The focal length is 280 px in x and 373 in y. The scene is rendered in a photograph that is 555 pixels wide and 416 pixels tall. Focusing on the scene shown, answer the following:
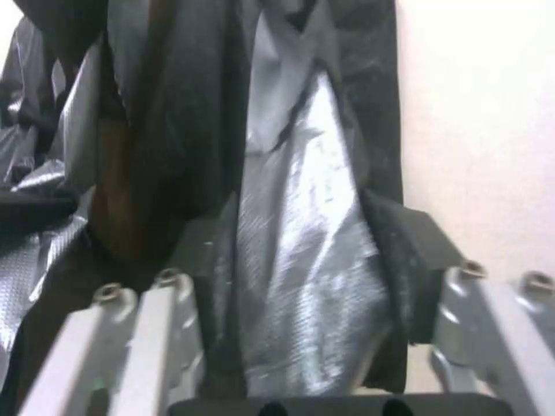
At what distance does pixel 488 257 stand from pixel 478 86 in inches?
4.27

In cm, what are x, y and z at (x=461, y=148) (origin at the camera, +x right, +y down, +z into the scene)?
(14.6, -3.5, 22.4)

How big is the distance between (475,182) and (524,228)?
0.154ft

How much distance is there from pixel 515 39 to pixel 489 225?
0.348 ft

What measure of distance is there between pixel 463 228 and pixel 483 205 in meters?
0.020

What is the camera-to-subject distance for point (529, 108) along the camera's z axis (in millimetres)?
204

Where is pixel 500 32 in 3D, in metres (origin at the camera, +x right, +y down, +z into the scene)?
(0.157, -0.094, 0.198)

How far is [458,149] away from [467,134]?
0.41 inches

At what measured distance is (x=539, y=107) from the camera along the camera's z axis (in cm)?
20.2

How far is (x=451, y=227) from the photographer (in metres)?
0.240

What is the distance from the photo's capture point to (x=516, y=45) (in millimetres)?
197

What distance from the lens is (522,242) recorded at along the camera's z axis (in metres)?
0.226

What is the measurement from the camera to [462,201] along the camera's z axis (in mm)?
233

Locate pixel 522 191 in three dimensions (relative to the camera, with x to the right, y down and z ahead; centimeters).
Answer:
(19.0, -1.0, 21.8)

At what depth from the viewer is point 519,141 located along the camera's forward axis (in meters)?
0.211

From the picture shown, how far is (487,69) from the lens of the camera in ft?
0.675

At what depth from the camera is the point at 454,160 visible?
0.745 ft
